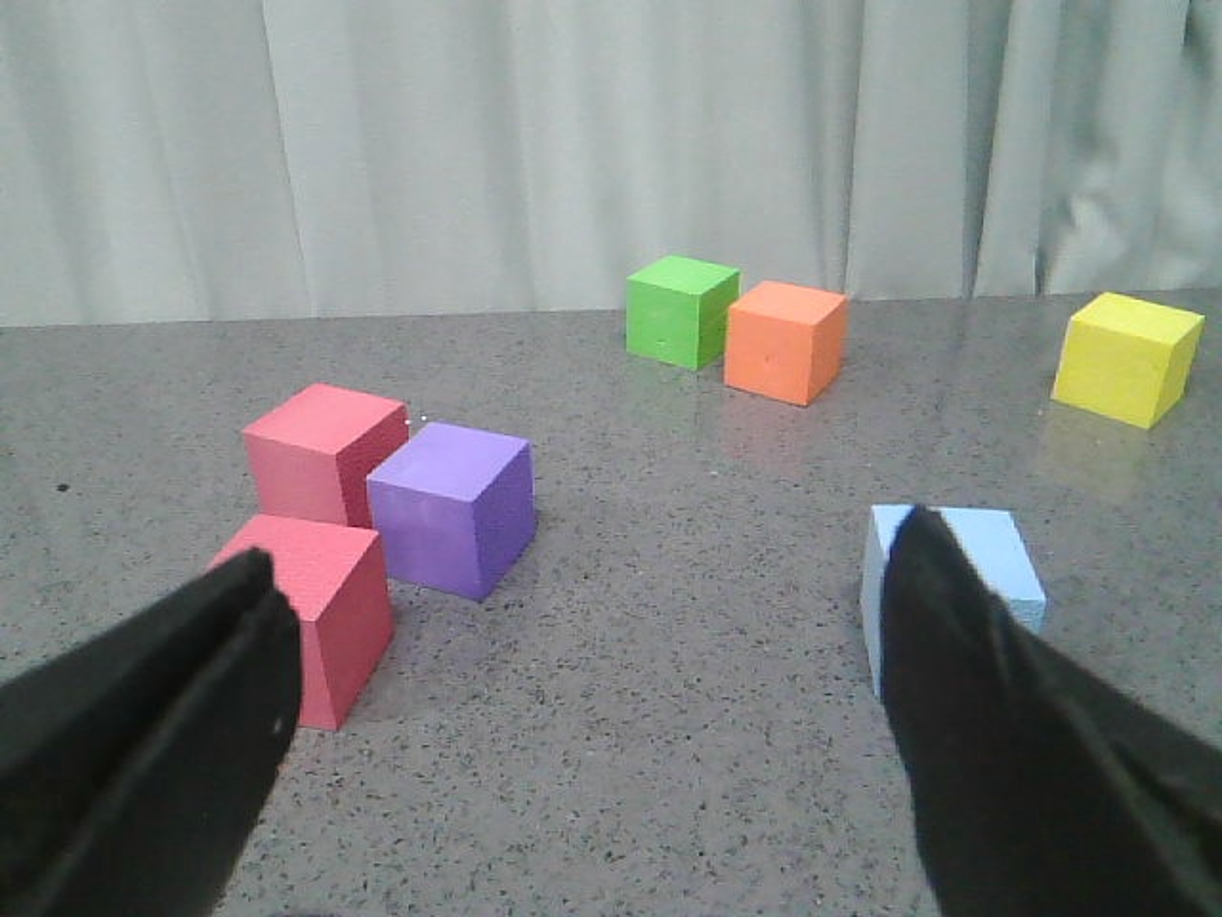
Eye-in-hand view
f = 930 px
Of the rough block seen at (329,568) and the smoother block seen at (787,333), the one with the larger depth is the smoother block.
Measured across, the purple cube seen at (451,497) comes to 89 mm.
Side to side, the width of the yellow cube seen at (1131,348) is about 77 mm.
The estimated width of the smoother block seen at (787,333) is 83 mm.
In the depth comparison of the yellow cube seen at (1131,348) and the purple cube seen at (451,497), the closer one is the purple cube.
